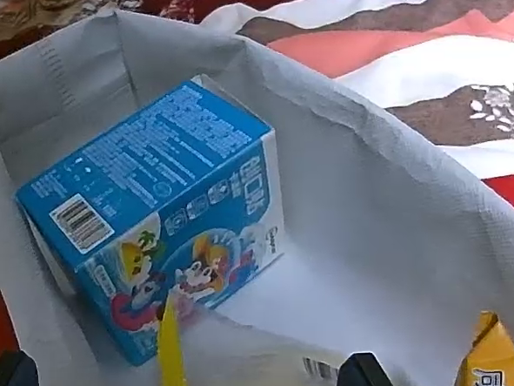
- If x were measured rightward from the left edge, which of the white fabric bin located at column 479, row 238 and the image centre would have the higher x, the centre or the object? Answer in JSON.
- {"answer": "the object"}
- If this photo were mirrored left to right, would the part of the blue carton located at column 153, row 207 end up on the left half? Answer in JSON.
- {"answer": "no"}
